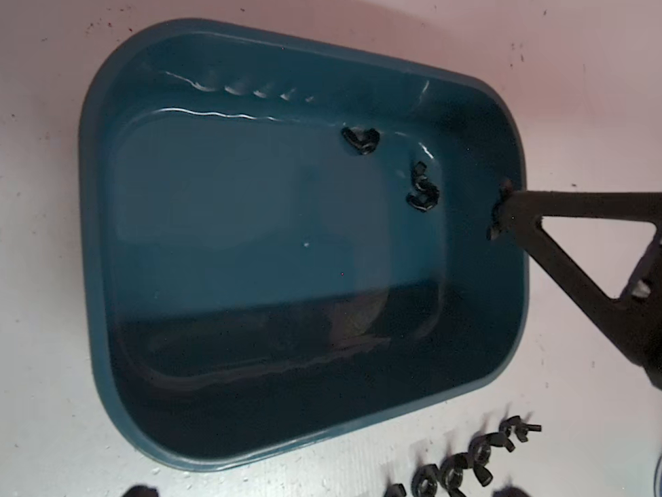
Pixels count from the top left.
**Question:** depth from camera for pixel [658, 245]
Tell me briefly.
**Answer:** Around 185 mm.

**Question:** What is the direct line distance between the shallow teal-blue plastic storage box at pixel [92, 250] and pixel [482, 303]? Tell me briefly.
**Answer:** Close to 246 mm.

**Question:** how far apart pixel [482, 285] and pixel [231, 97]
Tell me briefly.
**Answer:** Around 200 mm, point to point.

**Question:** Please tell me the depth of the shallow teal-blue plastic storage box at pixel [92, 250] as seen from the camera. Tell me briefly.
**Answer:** Depth: 153 mm.

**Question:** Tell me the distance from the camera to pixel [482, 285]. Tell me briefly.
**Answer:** Roughly 315 mm.

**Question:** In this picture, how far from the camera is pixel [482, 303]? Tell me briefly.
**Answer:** 313 mm from the camera.

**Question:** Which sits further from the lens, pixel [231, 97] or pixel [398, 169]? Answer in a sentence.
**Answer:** Pixel [398, 169] is more distant.

